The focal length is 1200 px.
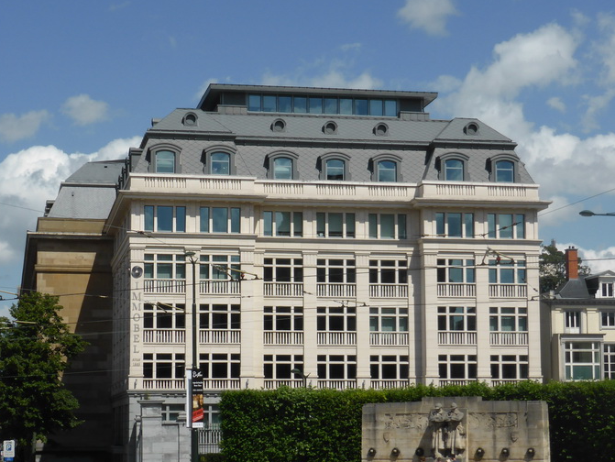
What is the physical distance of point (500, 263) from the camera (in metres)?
70.3

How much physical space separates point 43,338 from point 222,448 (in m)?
16.6

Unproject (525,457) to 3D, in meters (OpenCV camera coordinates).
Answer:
(8.93, 9.29, 48.89)

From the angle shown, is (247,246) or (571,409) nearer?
(571,409)

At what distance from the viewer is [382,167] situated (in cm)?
7225

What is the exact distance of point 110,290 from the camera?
8005 cm

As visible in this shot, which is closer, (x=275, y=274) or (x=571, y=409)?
(x=571, y=409)

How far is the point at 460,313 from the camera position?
70163 millimetres

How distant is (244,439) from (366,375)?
15.3 metres

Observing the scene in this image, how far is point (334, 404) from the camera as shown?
185 ft

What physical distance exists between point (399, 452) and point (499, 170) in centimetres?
2702

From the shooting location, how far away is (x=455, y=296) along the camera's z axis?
70.2 meters

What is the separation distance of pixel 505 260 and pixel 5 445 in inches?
1173

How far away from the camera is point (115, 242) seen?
252ft

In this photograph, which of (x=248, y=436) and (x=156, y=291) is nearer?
(x=248, y=436)

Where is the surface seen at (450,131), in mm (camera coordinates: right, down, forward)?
(8738, -6076, 73504)

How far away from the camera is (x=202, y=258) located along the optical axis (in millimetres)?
67755

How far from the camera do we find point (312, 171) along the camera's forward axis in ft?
234

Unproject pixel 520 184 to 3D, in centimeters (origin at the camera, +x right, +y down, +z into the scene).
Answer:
(1262, -275, 7124)

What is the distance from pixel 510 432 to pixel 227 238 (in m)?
24.4

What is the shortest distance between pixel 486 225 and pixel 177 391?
20.6 meters
